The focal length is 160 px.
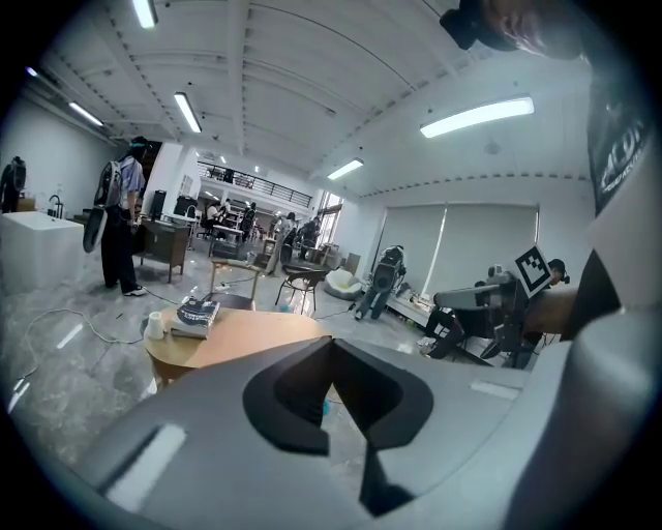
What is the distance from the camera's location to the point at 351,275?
12.869ft

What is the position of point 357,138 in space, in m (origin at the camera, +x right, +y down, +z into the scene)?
(0.461, -2.079, 2.196)

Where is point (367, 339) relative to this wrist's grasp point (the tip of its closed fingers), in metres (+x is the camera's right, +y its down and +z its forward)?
(0.491, 0.962, 1.797)

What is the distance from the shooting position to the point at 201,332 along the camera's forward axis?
539 mm

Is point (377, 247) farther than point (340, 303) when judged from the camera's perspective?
Yes

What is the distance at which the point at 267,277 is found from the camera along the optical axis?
10.766 feet

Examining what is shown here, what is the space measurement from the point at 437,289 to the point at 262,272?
3.811 m

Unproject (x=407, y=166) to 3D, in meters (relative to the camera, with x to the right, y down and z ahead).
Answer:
(1.477, -1.840, 2.540)

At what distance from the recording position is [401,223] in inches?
146.42

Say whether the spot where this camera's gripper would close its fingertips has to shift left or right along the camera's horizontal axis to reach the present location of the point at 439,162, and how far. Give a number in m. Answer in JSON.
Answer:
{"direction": "right", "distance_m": 1.831}

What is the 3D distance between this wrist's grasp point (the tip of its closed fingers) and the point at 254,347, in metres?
0.743

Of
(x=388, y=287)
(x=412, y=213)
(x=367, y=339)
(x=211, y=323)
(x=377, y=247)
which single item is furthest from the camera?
(x=377, y=247)

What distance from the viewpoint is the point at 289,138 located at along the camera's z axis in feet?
8.595

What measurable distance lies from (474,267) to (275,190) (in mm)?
5509

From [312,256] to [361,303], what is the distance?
10.065 ft

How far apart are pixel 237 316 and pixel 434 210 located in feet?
12.708

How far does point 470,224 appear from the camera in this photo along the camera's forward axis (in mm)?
2300

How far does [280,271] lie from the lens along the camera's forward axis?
395.4 centimetres

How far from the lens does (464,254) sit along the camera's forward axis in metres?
2.339

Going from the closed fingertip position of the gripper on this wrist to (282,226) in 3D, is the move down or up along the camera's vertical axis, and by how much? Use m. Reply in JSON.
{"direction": "up", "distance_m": 0.817}

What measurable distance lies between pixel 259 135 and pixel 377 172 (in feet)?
8.865

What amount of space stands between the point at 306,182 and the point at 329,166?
0.996m

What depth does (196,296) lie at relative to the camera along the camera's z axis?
1549mm

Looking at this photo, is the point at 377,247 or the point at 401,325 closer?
the point at 401,325

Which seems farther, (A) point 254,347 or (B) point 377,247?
(B) point 377,247

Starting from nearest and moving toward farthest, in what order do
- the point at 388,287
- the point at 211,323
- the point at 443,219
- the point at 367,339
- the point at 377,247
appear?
the point at 211,323 → the point at 367,339 → the point at 388,287 → the point at 443,219 → the point at 377,247

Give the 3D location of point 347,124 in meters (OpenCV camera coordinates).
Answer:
(0.265, -2.122, 1.944)
